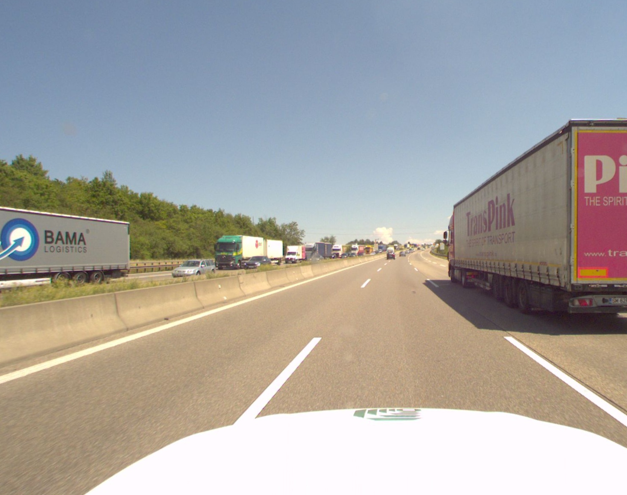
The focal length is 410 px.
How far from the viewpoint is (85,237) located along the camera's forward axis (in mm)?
26776

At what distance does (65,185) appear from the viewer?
70656 millimetres

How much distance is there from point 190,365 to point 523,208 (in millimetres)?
8106

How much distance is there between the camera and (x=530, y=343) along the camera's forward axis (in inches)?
254

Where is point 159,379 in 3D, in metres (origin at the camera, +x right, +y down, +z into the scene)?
(-1.86, 1.64, 5.57)

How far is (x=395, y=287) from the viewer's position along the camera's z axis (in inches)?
740

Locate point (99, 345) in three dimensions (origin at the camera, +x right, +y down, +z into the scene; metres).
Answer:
(-3.57, 1.68, 7.85)

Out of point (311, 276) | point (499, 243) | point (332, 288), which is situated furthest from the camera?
point (311, 276)

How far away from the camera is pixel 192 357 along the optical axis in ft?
22.0

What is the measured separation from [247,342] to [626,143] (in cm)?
724

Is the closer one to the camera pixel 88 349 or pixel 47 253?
pixel 88 349

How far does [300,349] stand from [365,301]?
6.84m

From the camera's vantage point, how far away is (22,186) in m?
56.3

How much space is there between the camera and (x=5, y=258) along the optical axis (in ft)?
71.7

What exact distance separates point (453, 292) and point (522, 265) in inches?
231

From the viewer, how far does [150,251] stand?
65155mm

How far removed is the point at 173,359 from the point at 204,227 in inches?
3123

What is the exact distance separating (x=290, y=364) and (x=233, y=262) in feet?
146

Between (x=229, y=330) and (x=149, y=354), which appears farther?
(x=229, y=330)

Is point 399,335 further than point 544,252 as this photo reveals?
No

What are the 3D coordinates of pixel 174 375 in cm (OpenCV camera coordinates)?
(-172, 163, 570)

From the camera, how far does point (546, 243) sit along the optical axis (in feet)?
26.8

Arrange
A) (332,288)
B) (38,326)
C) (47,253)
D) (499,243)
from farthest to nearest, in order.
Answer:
(47,253) > (332,288) > (499,243) > (38,326)
